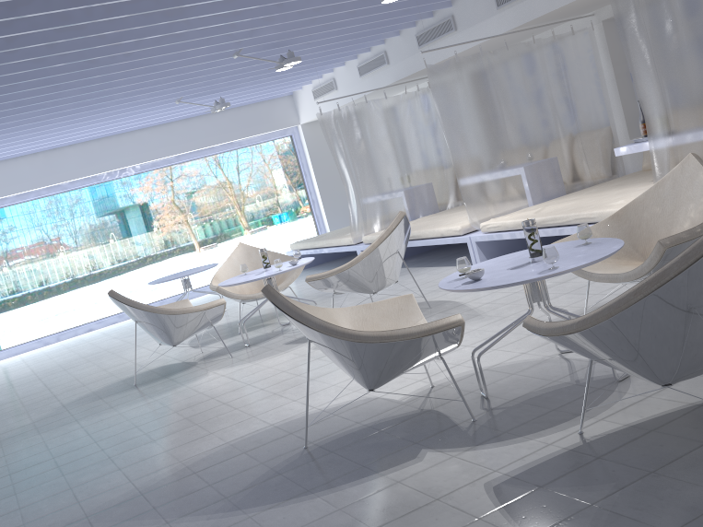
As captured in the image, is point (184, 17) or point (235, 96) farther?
point (235, 96)

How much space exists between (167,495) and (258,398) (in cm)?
131

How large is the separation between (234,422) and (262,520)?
1459mm

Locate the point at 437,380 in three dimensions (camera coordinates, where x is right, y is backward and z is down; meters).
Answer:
(0.43, -4.18, 0.60)

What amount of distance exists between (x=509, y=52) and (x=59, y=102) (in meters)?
4.20

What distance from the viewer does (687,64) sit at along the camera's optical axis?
5.45 metres

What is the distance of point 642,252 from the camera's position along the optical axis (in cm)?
447

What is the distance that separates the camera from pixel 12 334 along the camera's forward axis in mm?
11879

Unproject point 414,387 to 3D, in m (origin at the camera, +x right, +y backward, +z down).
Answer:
(0.32, -4.17, 0.63)

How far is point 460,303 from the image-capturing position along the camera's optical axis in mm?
6003

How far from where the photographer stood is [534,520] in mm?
2461

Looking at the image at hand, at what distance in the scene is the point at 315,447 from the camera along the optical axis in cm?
365

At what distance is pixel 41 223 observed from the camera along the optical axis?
12.1 meters

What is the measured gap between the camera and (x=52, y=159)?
10498 mm

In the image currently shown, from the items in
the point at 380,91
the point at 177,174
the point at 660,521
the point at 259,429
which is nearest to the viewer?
the point at 660,521

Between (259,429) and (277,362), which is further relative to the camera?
(277,362)

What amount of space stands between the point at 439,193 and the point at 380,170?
0.84 m

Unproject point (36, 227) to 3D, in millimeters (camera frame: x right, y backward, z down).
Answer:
(-4729, -12055, -546)

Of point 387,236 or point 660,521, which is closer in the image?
point 660,521

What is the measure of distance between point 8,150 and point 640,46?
7.33m

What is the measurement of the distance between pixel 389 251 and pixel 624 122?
3381mm

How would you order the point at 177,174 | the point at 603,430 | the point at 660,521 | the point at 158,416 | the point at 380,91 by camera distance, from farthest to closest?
1. the point at 177,174
2. the point at 380,91
3. the point at 158,416
4. the point at 603,430
5. the point at 660,521

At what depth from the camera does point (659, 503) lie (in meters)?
2.37
